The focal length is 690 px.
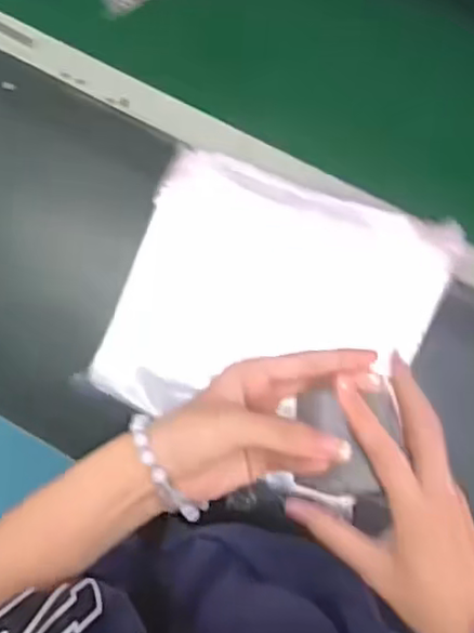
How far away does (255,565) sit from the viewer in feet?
1.771

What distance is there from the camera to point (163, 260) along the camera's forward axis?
614 millimetres

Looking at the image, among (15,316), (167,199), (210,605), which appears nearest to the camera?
(210,605)

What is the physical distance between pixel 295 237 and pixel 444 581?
0.289 meters

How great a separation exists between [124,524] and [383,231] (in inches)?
12.78

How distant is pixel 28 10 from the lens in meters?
0.901

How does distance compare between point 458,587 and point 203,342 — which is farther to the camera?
point 203,342

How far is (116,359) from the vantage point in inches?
24.45

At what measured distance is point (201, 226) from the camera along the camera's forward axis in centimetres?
60.7

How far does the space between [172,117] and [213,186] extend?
0.092m

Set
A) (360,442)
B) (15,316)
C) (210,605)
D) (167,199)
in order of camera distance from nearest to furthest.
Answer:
(360,442)
(210,605)
(167,199)
(15,316)

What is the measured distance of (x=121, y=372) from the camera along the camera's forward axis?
619 mm

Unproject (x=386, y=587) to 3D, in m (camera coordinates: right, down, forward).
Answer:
(0.081, 0.148, 0.430)

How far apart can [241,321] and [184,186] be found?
13.0 cm

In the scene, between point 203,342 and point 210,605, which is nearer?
point 210,605

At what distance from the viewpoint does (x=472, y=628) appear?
0.418 meters

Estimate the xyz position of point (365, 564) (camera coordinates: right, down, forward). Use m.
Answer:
(0.070, 0.138, 0.434)

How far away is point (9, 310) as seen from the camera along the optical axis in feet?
3.189

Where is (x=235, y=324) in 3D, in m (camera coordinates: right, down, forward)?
(-0.004, 0.004, 0.629)

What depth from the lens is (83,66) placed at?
626mm

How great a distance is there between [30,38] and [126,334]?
0.987 feet

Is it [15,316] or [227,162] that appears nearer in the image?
[227,162]

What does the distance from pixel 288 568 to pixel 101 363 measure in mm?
223
